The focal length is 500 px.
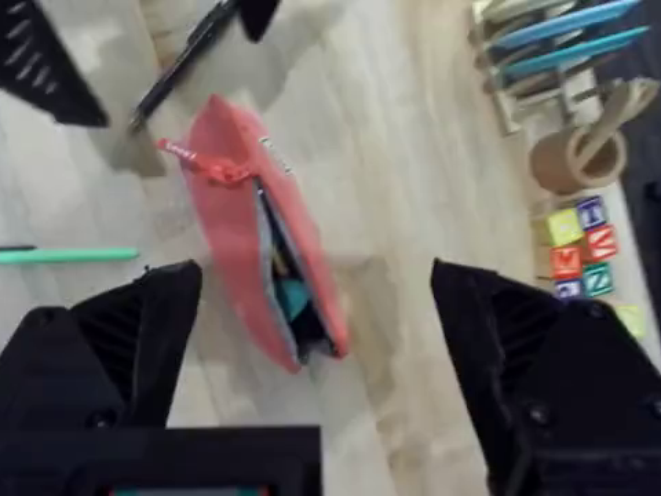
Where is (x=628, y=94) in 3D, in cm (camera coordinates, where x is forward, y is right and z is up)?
(40.6, 23.6, 12.2)

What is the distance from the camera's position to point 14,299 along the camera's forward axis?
413 mm

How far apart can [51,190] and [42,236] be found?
39mm

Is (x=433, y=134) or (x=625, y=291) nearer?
(x=433, y=134)

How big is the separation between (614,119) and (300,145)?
0.871 feet

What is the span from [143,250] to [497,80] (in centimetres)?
36.0

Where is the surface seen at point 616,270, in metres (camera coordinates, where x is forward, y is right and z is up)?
(0.525, 0.291, -0.023)

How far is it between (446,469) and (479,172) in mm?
290

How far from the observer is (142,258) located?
43.4 cm

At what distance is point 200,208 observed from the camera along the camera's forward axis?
1.329ft

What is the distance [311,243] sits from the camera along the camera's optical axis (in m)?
0.404

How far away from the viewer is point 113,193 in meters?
0.427

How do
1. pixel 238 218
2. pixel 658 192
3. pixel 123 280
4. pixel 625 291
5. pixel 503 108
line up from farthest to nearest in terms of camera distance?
pixel 658 192 > pixel 625 291 > pixel 503 108 > pixel 123 280 > pixel 238 218

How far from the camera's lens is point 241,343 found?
0.453 m

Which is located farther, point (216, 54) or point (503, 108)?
point (503, 108)

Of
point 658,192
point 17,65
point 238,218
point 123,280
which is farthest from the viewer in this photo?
point 658,192

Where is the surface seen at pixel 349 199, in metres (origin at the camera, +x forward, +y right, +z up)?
(0.469, 0.017, 0.046)

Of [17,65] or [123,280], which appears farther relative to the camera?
[123,280]

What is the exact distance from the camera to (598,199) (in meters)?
0.487

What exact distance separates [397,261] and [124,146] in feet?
0.872

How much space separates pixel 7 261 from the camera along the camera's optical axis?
15.88 inches

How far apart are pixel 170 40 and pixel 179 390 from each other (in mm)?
308

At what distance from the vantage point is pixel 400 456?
48.7 centimetres
